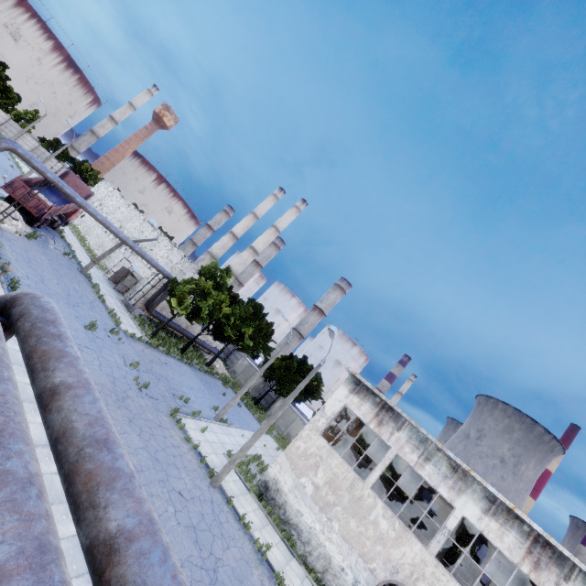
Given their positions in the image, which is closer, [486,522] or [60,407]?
[60,407]

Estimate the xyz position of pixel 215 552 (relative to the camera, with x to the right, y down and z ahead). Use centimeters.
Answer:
(-309, 1035, 1169)

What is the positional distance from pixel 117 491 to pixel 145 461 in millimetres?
12405

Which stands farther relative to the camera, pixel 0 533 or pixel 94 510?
pixel 94 510

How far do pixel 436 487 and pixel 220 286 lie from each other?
2303 centimetres

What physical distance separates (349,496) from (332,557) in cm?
301

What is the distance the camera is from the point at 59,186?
20.3 meters

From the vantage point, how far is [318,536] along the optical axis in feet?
55.1

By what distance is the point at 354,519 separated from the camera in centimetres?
1669

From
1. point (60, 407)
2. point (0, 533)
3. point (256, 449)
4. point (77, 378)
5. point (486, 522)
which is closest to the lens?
point (0, 533)

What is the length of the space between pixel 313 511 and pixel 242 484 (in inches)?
181

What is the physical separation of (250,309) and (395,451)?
21.2m

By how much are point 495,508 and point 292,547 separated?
1113 cm

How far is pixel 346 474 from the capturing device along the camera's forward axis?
17828 millimetres

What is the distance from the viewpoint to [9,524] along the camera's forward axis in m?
1.86

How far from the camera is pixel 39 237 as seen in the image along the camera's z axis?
26.0 m

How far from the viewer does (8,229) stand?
2177cm

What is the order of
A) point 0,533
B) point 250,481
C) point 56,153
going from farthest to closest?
point 56,153
point 250,481
point 0,533

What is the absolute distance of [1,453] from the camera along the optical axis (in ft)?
7.10

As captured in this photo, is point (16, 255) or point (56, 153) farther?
point (56, 153)

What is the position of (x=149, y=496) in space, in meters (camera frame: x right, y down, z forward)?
(-5.54, 7.87, 11.32)

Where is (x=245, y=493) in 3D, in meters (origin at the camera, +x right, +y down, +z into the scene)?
(-2.84, 12.12, 17.67)

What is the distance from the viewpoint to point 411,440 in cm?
1777
